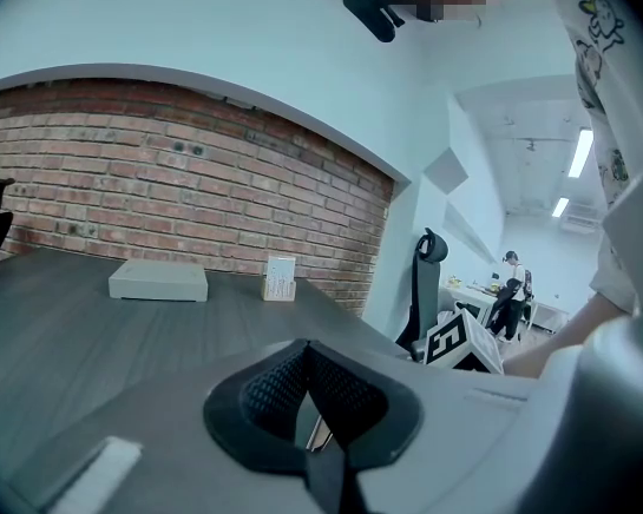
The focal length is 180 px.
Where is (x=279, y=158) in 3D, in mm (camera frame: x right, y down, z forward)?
(-170, -408, 666)

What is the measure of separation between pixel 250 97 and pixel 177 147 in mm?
315

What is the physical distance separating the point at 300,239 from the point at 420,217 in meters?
0.718

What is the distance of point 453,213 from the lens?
1.447m

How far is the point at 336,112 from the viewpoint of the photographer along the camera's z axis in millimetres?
608

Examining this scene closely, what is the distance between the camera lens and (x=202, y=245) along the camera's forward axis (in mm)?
583

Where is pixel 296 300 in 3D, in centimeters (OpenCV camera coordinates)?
(-8.1, 14.3, 57.6)

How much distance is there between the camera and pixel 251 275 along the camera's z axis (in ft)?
2.321

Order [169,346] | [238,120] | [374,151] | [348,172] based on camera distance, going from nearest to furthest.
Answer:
1. [169,346]
2. [238,120]
3. [374,151]
4. [348,172]

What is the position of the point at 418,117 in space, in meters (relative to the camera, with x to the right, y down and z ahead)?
(0.622, -0.876, 0.888)

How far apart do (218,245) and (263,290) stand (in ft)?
0.924

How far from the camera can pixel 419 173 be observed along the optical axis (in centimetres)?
91.7

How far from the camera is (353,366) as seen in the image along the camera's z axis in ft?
0.238

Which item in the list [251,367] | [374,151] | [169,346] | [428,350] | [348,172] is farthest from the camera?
[348,172]

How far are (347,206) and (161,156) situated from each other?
84.0cm

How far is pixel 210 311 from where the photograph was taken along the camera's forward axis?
0.359 meters

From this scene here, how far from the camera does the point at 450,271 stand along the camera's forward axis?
6.223ft

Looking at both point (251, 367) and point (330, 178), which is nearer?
point (251, 367)

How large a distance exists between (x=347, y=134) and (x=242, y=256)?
2.176ft

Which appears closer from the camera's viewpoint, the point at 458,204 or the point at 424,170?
the point at 424,170

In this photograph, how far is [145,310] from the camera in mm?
265

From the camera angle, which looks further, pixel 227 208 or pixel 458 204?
pixel 458 204

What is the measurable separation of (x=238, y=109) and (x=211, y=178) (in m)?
0.303
